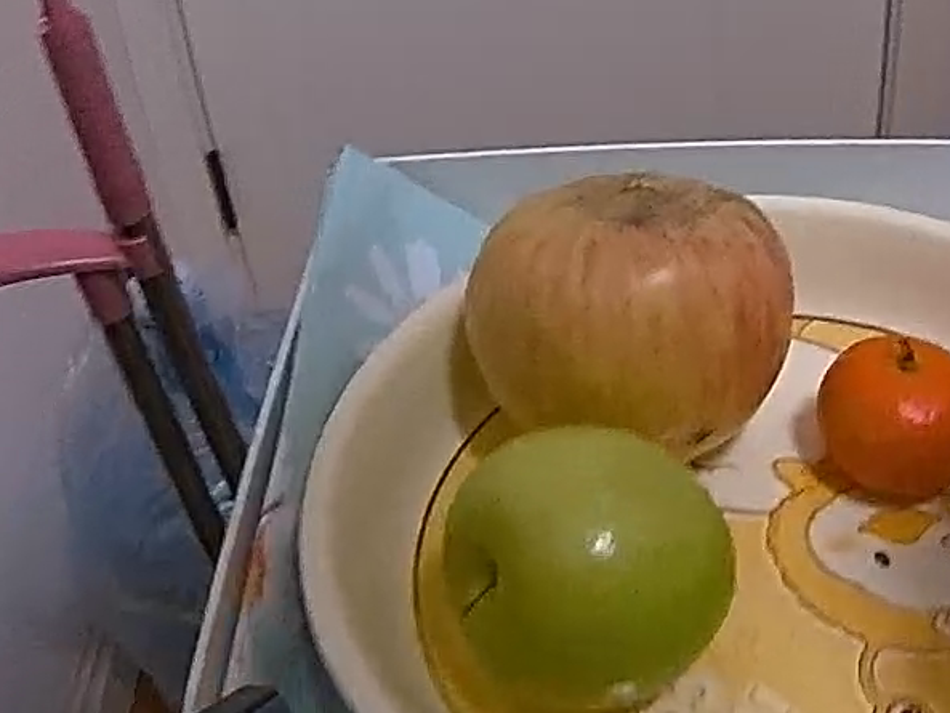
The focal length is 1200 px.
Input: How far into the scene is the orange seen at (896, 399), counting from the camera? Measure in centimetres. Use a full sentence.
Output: The camera sees the orange seen at (896, 399) at a depth of 26.5 cm.
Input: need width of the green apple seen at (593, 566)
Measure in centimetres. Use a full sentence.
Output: The real width of the green apple seen at (593, 566) is roughly 5.3 cm.
